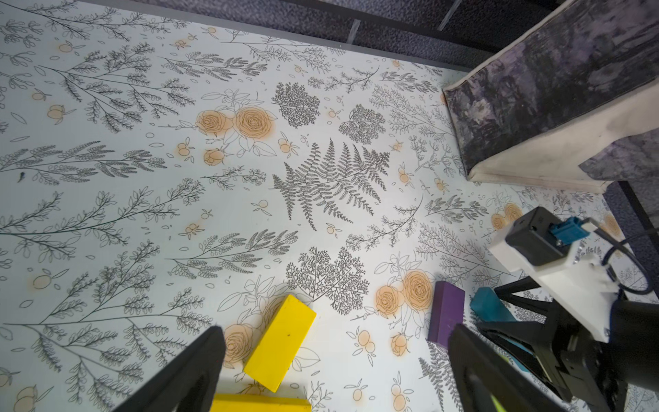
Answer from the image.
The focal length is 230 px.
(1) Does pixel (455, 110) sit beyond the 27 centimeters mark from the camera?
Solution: yes
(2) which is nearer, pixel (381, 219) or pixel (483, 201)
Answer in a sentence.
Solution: That's pixel (381, 219).
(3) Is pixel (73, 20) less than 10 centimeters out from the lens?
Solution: no
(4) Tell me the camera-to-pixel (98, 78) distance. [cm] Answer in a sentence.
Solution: It's about 21.9 centimeters away.
